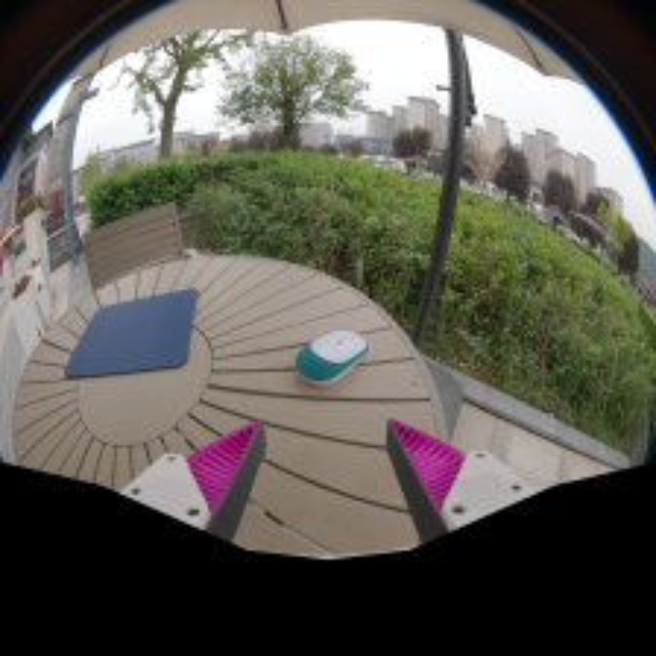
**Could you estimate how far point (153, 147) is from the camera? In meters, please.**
~2.889 meters.

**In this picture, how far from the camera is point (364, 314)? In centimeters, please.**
~41.4 centimeters.

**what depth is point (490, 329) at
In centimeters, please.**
~130.6 centimeters.

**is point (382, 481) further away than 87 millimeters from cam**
Yes.

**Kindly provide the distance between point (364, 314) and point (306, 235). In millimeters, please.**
~1616 millimeters.

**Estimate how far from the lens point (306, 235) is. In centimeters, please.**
~186.5 centimeters.

